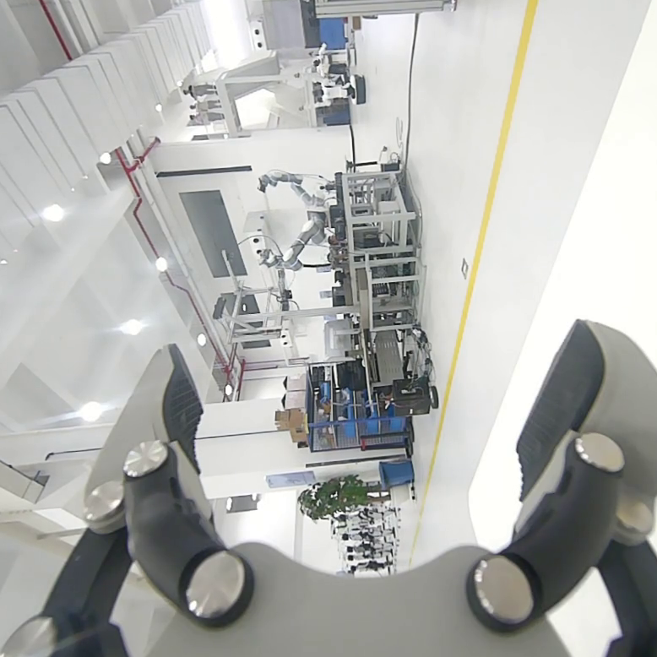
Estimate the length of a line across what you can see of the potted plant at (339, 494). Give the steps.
Actual size: about 128.5 cm
Opposite edges: (300, 508), (373, 483)
Size in the image = sqrt((373 - 300)^2 + (508 - 483)^2) = 77 px
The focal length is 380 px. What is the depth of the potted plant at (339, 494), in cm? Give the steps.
Depth = focal length * actual size / size in the image = 380 * 128.5 / 77 = 634.2 cm
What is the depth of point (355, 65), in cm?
629.9
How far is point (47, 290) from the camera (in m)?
4.092
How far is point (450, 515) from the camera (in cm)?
385.6
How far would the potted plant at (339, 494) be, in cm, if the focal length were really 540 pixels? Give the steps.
Depth = focal length * actual size / size in the image = 540 * 128.5 / 77 = 901.2 cm
